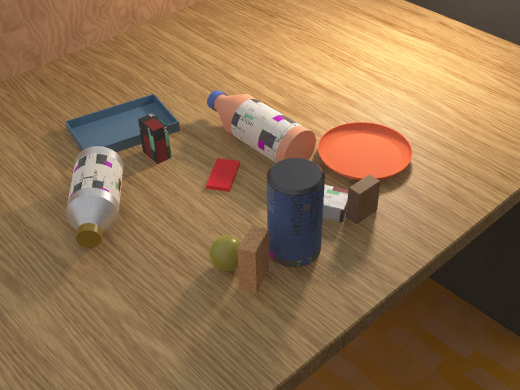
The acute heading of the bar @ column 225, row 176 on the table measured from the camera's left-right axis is 78 deg.
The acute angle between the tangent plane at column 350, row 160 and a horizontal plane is 0 deg.
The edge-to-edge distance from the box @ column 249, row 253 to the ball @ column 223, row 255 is 0.006 meters.
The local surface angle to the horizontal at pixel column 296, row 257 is 90 deg.
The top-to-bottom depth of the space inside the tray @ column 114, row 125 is 0.015 meters.
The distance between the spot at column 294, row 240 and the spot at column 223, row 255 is 0.084 meters.
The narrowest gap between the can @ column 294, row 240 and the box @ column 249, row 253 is 0.013 meters.
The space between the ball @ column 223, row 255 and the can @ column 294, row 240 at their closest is 0.031 meters.
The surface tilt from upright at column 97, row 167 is 77 deg.
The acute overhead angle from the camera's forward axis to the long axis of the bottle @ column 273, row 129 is 42 deg.
